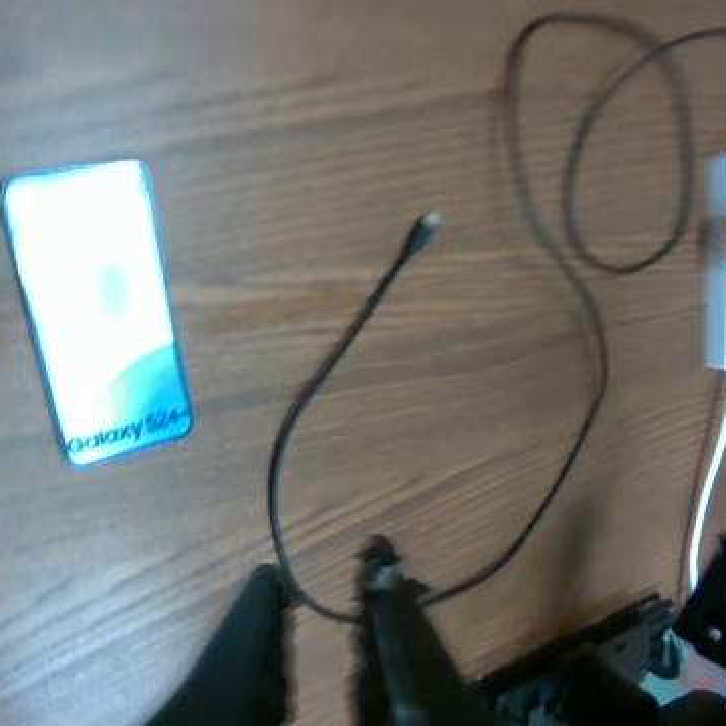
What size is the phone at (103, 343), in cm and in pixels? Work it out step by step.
Actual size ≈ 16.0 cm
Edges: (71, 167), (124, 451)
Size in pixels = √((124 − 71)² + (451 − 167)²) = 289 px
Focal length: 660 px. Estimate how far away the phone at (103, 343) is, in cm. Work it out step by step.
Depth = focal length × actual size ÷ size in pixels = 660 × 16.0 ÷ 289 = 36.5 cm
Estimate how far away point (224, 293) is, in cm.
40.2
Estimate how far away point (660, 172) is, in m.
0.578
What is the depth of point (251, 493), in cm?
43.5
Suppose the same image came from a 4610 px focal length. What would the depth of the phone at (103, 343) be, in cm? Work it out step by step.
Depth = focal length × actual size ÷ size in pixels = 4610 × 16.0 ÷ 289 = 255.2 cm
